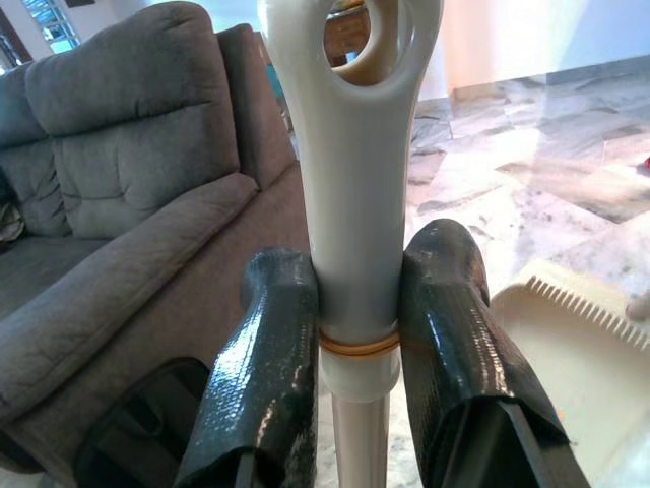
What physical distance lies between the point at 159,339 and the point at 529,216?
1.204 m

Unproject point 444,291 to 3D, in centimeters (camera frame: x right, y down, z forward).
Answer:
(2.1, 0.9, 7.6)

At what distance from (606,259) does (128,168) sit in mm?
1285

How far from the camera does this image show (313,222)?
3.35 inches

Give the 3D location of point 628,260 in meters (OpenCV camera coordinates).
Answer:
(0.808, 0.048, 1.110)

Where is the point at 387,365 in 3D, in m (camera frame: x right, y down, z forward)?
(0.015, 0.030, 0.103)

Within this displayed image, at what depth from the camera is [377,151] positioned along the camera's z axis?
2.82 inches

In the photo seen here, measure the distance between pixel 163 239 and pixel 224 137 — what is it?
0.281 m

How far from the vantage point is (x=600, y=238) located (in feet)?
3.973

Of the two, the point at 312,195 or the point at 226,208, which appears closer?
the point at 312,195

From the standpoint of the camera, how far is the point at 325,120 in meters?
0.068

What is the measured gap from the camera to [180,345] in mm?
830

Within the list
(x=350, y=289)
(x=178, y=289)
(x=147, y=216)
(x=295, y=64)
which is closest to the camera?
(x=295, y=64)

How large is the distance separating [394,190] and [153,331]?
2.673ft

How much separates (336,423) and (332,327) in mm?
48

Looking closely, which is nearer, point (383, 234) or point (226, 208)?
point (383, 234)

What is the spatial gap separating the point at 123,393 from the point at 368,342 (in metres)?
0.794

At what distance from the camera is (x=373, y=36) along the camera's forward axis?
77mm

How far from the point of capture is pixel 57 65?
1.061 m

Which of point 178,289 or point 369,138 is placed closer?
point 369,138

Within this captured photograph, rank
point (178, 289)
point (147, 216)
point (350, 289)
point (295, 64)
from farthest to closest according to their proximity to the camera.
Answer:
point (147, 216) → point (178, 289) → point (350, 289) → point (295, 64)

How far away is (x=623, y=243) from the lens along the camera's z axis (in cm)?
116.9

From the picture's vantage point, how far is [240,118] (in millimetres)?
997
